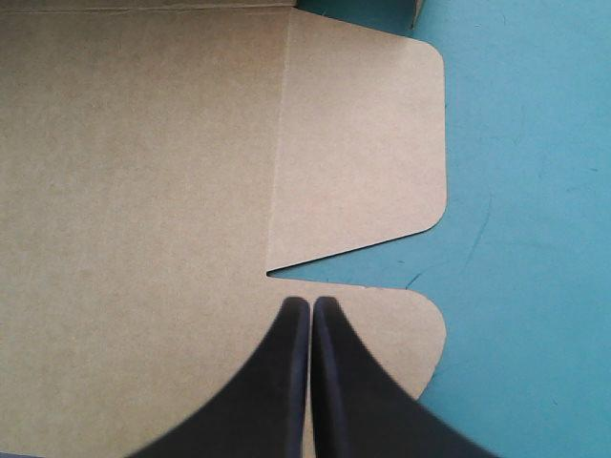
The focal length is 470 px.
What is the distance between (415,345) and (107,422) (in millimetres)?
162

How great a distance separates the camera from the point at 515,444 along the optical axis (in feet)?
0.737

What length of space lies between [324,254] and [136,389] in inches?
4.76

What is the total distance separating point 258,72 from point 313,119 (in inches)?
1.95

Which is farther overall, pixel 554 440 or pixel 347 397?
pixel 554 440

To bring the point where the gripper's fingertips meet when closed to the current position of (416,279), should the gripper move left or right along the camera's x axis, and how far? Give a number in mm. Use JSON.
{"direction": "right", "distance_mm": 59}

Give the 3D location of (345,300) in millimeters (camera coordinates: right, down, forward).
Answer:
(22, 50, 251)

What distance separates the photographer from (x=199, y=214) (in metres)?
0.275

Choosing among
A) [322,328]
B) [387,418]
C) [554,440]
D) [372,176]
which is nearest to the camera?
[387,418]

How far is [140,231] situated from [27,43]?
16.5 centimetres

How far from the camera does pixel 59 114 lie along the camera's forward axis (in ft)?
1.001

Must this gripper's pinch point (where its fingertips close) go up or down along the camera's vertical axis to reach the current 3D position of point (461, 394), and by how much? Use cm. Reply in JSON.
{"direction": "down", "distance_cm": 6.0}

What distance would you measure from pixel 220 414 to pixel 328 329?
0.035 m

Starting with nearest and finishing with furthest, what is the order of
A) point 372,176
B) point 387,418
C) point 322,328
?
1. point 387,418
2. point 322,328
3. point 372,176

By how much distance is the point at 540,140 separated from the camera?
0.882 feet

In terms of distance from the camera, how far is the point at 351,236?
10.31 inches

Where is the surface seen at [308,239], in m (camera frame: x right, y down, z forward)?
(0.003, 0.019, 0.264)

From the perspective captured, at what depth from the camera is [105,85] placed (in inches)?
12.15

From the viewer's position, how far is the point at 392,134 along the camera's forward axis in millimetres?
279

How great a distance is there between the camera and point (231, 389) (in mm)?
77

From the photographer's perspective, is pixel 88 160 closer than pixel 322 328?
No

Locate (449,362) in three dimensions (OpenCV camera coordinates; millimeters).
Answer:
(73, 78, 238)

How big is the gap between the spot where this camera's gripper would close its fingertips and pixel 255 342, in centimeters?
13.5

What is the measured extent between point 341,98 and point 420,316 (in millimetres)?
136

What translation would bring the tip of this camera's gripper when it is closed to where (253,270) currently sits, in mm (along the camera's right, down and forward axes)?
(-29, 3, 139)

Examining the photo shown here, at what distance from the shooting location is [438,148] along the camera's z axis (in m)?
0.273

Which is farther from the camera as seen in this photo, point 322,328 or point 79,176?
point 79,176
